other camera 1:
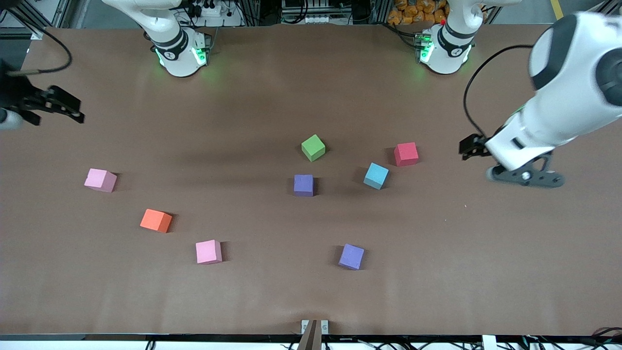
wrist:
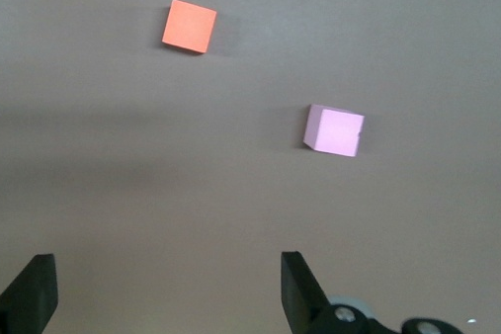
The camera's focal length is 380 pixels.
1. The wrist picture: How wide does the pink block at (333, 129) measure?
3.1 inches.
